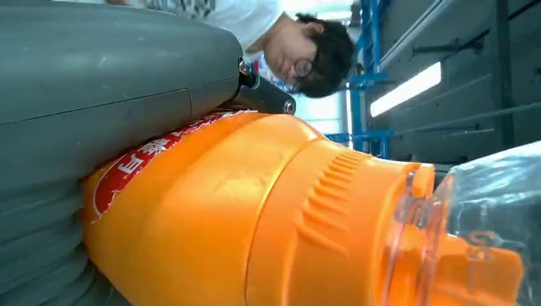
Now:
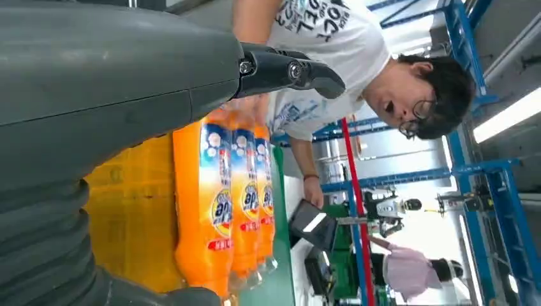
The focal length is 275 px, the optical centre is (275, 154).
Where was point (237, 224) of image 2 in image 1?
hidden
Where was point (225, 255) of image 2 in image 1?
hidden
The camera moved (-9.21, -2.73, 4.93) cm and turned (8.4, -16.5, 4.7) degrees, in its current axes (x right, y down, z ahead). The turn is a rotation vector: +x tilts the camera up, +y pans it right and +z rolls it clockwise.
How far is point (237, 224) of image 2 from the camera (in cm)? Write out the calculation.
In image 1: hidden, so can't triangulate
Depth: about 42.1 cm
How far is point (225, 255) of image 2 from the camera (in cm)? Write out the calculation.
In image 1: hidden, so can't triangulate
Depth: about 35.4 cm
